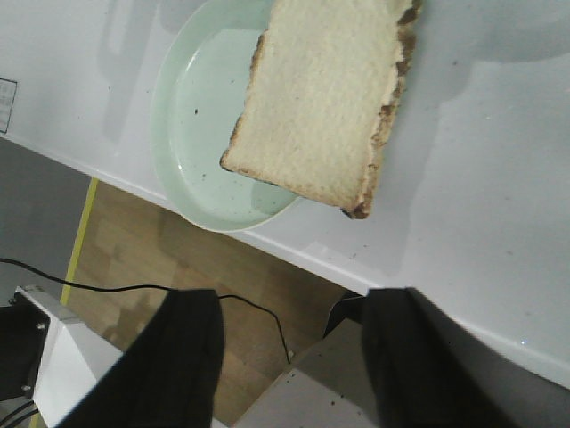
Is it the spot at pixel x=416, y=382 or the spot at pixel x=182, y=86 that's closer to the camera?
The spot at pixel x=416, y=382

please estimate depth for the spot at pixel x=411, y=218
Give it in cm.
About 24.4 centimeters

So how far away from us is the spot at pixel x=85, y=415 in this picture? Give it in cm.
About 7.0 centimeters

What's the depth to the spot at pixel x=32, y=337? Give it in cm.
About 43.8 centimeters

If I'm looking through this camera, how far away is the spot at pixel x=230, y=282? Give it in cm.
About 138.0 centimeters

Estimate the distance from the camera to the spot at pixel x=130, y=358. Give it in cm.
About 8.4 centimeters

